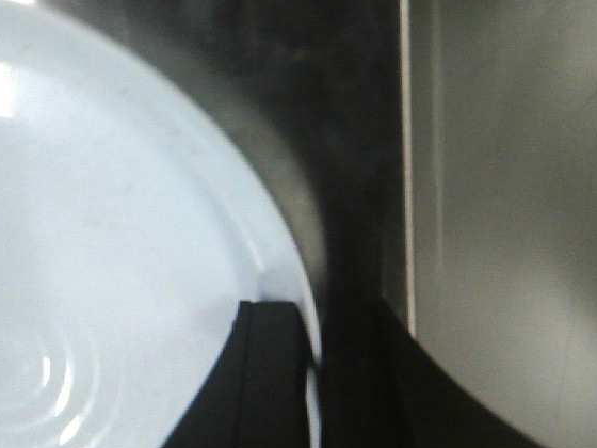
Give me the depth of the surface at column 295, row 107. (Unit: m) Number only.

0.120

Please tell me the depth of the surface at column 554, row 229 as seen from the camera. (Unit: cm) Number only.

82.2

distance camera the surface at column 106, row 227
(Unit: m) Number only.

0.132

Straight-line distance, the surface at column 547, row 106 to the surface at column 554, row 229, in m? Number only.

0.193

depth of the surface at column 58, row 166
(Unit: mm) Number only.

124

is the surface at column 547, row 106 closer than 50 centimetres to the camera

no

